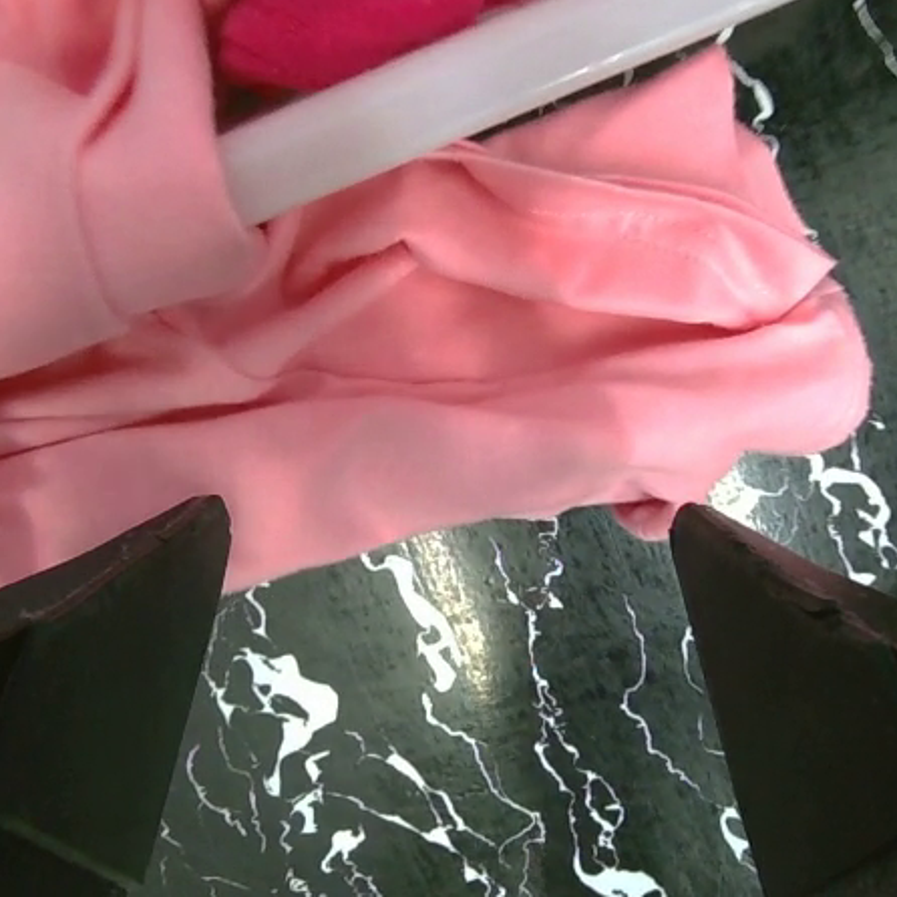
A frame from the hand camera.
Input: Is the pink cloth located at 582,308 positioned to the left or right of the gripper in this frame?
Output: right
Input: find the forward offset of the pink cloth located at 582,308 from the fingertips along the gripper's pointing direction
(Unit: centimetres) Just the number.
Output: 5.3
